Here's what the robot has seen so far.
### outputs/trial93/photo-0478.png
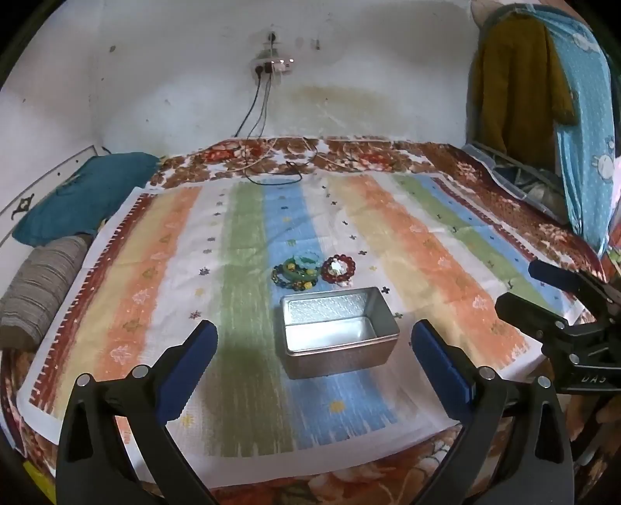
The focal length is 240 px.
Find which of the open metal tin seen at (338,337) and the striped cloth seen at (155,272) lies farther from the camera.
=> striped cloth
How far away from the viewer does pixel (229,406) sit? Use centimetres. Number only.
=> 23.4
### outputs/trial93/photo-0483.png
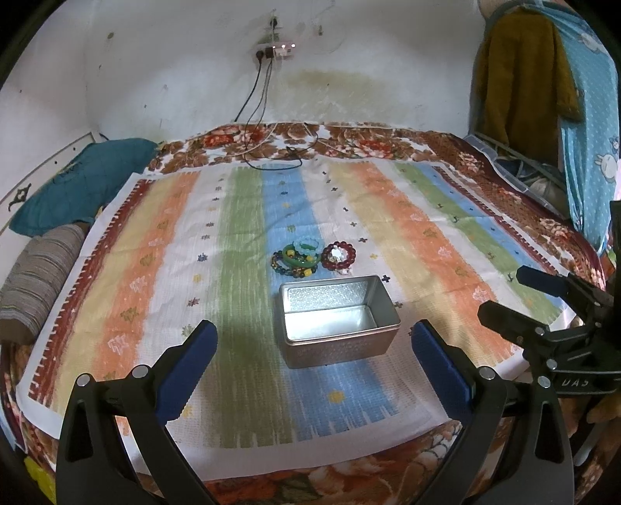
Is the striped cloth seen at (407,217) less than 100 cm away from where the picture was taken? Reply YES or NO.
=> YES
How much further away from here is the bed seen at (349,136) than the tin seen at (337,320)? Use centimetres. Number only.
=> 61.2
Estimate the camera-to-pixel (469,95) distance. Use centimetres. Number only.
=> 94.2
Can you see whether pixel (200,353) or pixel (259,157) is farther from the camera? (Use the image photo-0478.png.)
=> pixel (259,157)
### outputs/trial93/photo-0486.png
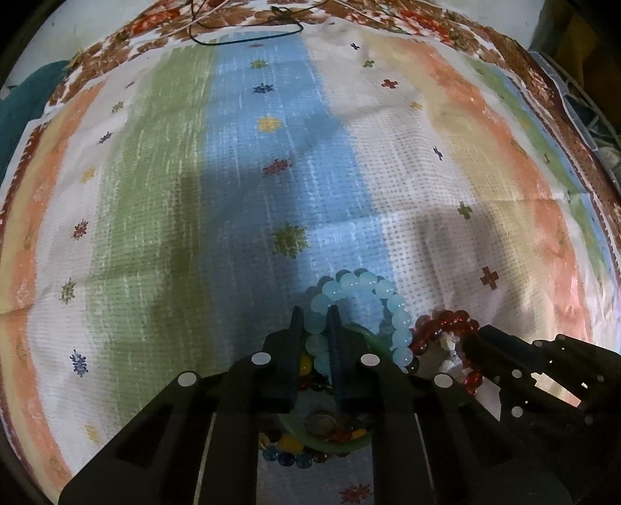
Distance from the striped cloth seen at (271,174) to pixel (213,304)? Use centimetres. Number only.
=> 9.3
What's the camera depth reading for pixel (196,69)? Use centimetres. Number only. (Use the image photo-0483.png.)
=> 70.2
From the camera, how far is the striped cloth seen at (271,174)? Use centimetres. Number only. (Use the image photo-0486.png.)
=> 15.6
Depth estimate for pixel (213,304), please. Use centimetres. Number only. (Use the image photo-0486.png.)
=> 12.7
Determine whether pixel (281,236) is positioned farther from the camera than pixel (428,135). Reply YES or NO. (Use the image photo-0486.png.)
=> NO
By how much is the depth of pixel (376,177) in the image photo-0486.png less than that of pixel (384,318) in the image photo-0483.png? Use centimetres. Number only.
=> 14.7
